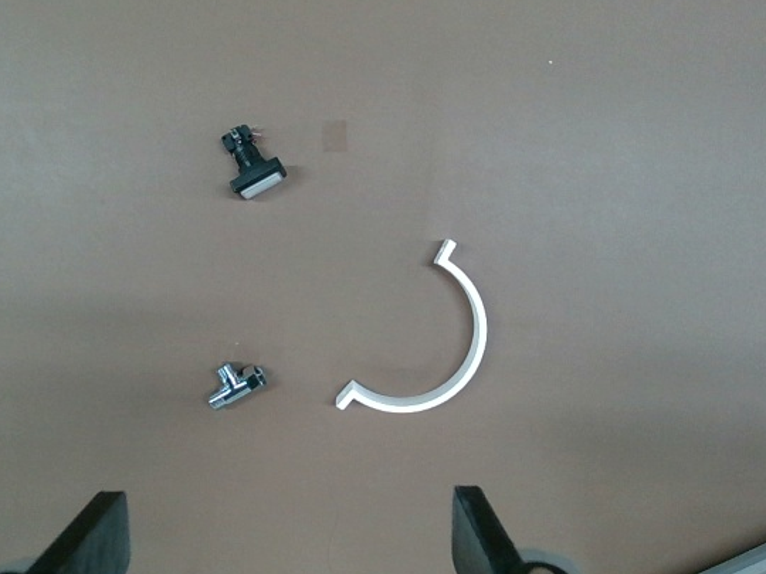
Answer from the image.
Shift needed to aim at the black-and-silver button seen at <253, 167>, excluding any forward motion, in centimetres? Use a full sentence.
For a straight-on approach to the black-and-silver button seen at <253, 167>, shift the end effector 5.9 cm to the left and 14.7 cm up.
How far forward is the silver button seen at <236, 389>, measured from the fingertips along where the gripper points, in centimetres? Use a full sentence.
Looking down the gripper's axis, the fingertips are behind the silver button seen at <236, 389> by 36.5 cm.
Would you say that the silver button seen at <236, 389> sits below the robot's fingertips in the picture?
No.
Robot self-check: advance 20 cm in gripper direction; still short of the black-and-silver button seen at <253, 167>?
Yes
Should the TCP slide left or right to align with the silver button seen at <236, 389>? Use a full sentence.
For alignment with the silver button seen at <236, 389>, the direction of travel is left.
